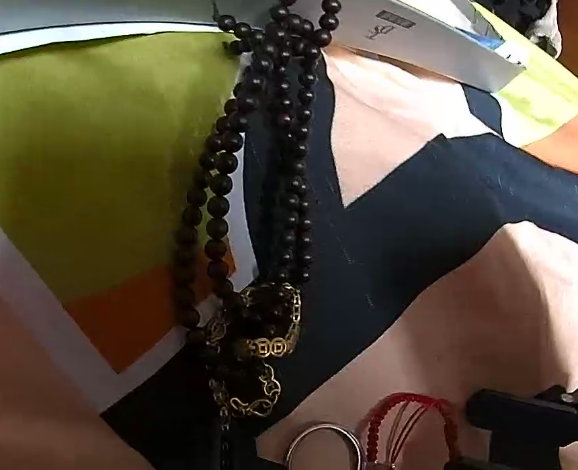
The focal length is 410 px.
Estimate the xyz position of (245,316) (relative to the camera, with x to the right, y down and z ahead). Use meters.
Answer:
(-0.012, 0.023, 0.115)

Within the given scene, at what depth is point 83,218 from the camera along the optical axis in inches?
3.71

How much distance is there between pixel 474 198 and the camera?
7.46 inches

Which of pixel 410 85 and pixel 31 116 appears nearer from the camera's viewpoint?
pixel 31 116

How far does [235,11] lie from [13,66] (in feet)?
0.233

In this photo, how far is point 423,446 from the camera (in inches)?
5.37

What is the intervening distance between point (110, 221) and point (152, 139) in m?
0.027

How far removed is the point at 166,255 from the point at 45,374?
4.5 centimetres

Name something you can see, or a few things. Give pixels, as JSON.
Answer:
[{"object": "bead necklace", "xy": [271, 150]}, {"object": "red braided cord bracelet", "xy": [410, 440]}, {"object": "plain silver ring", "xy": [326, 463]}]

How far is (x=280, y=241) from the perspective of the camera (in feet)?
0.416

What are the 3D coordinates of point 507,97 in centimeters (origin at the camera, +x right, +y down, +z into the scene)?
(17.2, -11.5, 27.9)

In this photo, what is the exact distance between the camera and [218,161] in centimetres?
11.7

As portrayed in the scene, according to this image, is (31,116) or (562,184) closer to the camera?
(31,116)

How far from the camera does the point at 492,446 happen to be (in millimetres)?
155

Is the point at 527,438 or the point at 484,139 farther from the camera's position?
the point at 484,139

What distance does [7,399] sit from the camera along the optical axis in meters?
0.072

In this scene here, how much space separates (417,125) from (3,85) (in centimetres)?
17.2

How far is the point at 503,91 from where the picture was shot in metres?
0.279
